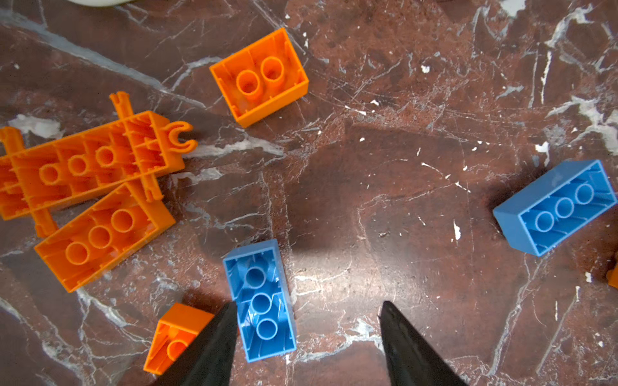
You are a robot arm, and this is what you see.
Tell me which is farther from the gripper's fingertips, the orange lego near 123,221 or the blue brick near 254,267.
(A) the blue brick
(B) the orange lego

(B) the orange lego

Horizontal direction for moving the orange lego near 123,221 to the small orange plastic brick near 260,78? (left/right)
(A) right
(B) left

(A) right

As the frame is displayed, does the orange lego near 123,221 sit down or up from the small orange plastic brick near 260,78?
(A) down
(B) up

(A) down

